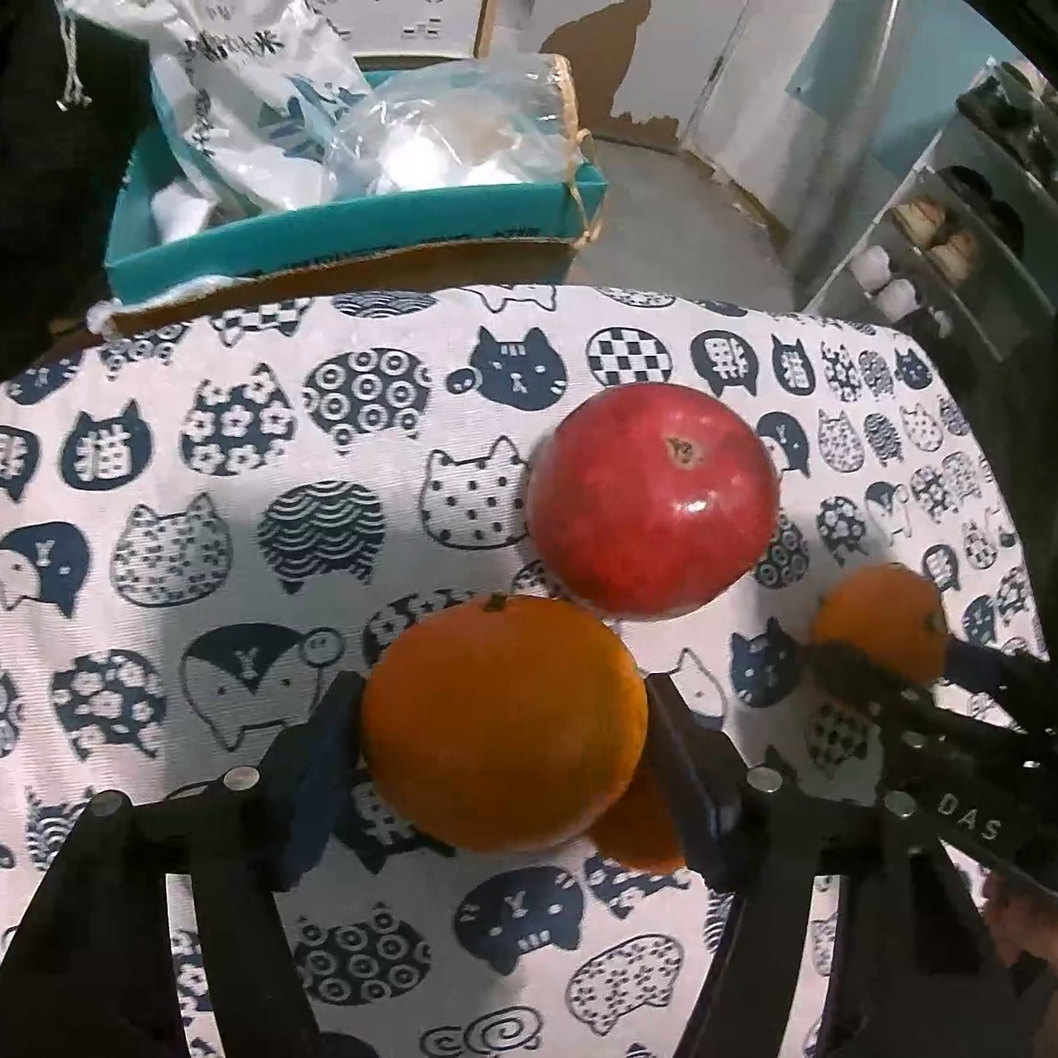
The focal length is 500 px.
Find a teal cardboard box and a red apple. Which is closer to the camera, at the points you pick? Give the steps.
Teal cardboard box: at (357, 234), depth ≈ 25.5 cm
Red apple: at (653, 501), depth ≈ 11.6 cm
Comparison: 11.6 < 25.5
Closer to the camera: red apple
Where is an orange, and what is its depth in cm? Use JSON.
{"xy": [504, 733], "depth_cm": 8.3}
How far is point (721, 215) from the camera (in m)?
1.073
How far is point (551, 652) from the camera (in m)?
0.091
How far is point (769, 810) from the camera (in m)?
0.062
